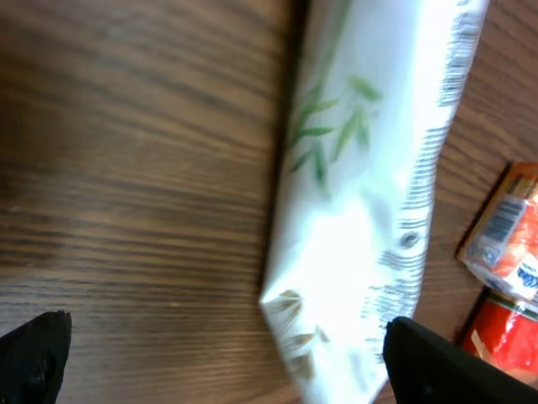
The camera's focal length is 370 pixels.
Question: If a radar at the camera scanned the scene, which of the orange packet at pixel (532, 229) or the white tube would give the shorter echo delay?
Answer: the white tube

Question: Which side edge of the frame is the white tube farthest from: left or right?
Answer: left

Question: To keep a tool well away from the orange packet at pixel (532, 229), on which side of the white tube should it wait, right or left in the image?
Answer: left

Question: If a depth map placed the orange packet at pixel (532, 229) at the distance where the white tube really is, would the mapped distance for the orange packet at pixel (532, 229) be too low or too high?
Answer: too low

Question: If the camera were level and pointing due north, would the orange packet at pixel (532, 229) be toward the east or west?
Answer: east

